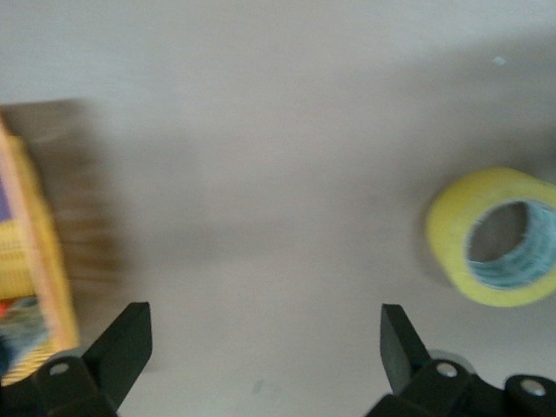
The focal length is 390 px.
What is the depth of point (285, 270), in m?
0.38
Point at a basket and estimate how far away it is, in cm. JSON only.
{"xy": [12, 256], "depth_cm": 37.4}
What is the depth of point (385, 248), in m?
0.36
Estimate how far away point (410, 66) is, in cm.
32.6
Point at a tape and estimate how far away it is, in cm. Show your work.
Position in the image: (519, 278)
Endpoints: (468, 175), (548, 295)
Apparent span = sqrt((548 - 468)^2 + (295 - 175)^2) = 144 px
Real span ≈ 11.5 cm
Depth = focal length * real span / apparent span = 390 * 11.5 / 144 = 31.1 cm
